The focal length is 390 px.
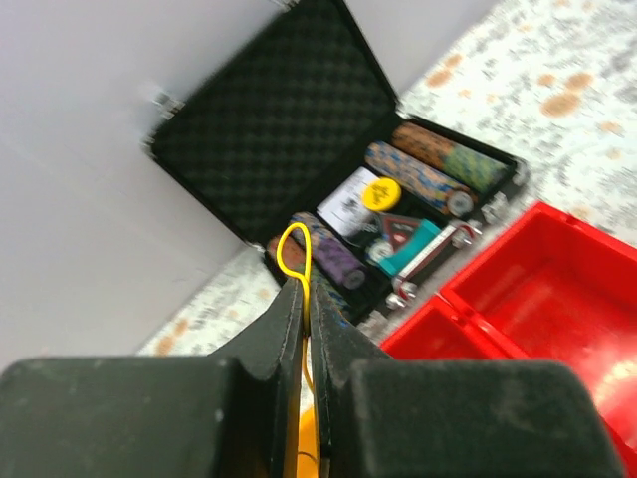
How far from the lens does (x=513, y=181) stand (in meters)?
0.411

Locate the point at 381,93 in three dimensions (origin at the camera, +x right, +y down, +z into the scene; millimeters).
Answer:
(100, -210, 548)

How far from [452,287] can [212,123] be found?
33.3 cm

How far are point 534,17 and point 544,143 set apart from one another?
264 millimetres

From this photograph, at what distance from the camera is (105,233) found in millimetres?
520

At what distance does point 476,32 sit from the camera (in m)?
0.635

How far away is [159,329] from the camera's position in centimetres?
64.5

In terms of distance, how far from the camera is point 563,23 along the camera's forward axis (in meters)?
0.543

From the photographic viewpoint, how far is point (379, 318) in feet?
1.357

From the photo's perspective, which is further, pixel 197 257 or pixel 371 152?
pixel 197 257

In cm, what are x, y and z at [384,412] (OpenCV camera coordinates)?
(0.6, 1.4, 3.1)

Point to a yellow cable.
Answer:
(295, 254)

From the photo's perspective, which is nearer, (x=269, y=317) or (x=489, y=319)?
(x=269, y=317)

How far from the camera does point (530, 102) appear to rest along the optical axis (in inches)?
19.64

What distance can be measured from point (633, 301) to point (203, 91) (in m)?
0.465

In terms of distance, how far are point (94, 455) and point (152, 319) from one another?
655 millimetres

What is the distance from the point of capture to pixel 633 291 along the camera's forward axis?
29.9 cm
